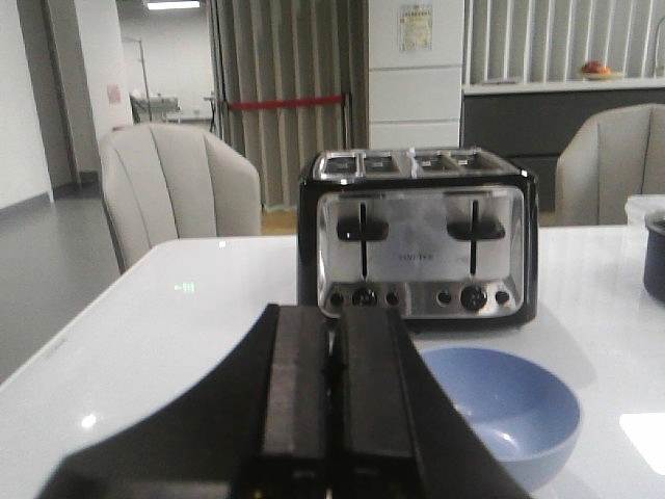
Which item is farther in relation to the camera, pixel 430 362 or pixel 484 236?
pixel 484 236

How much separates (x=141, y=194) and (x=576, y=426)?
1.403 m

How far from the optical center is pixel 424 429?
7.5cm

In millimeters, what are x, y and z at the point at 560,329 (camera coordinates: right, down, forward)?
(252, 114, 569)

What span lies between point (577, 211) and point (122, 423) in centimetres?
156.4

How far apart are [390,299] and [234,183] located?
1181 mm

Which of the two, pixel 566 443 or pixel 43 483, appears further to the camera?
pixel 43 483

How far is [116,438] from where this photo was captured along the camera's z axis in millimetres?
66

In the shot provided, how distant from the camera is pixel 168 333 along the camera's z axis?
594mm

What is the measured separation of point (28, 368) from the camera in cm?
53.0

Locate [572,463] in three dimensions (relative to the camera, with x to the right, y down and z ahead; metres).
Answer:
(0.174, 0.173, 0.375)

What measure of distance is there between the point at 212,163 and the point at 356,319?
1607mm

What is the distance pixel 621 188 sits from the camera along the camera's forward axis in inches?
65.50

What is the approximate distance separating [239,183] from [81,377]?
1.168m

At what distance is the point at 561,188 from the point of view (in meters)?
1.637

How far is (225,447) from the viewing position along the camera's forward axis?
65 mm

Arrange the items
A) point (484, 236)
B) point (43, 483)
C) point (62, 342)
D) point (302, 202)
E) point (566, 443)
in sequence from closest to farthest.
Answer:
point (566, 443)
point (43, 483)
point (484, 236)
point (302, 202)
point (62, 342)

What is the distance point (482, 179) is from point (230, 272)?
42.0 centimetres

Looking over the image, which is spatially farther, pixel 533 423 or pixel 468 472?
pixel 533 423

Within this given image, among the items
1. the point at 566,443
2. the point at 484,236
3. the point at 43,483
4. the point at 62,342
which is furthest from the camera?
the point at 62,342

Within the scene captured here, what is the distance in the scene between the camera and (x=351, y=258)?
1.779 ft

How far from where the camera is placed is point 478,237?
50.3cm

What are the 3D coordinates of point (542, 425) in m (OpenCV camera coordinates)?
(0.154, 0.146, 0.377)
